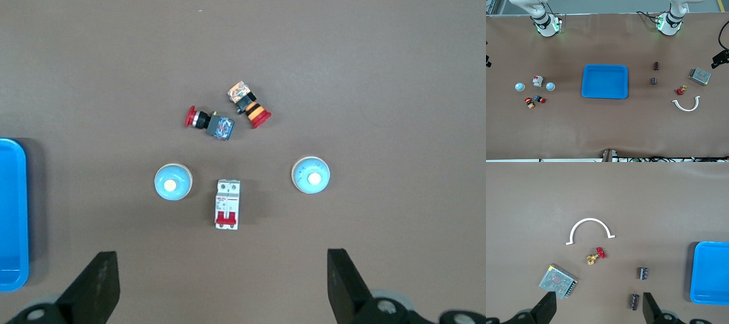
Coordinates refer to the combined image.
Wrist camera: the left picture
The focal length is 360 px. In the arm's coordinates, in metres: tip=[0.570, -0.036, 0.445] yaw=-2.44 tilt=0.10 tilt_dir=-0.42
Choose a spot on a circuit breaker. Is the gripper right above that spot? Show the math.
Circuit breaker: pixel (226, 205)
Going straight down, the gripper lands at: (248, 154)
Gap right in the image: about -0.032 m
Gap up in the image: about -0.072 m
Image right, in the arm's axes = (cos(yaw), sin(yaw)) = (cos(-2.44), sin(-2.44)) = (-0.764, -0.645)
Image up, in the arm's axes = (-sin(yaw), cos(yaw)) = (0.645, -0.764)
Move = gap right * image right + gap up * image up = -0.032 * (-0.764, -0.645) + (-0.072) * (0.645, -0.764) = (-0.022, 0.076) m
New position = tip + move = (0.570, -0.036) + (-0.022, 0.076) = (0.548, 0.040) m
Distance to move = sqrt((-0.022)^2 + 0.076^2) = 0.079 m
Lined up (within 0.02 m)? 0.079 >= 0.02, so no
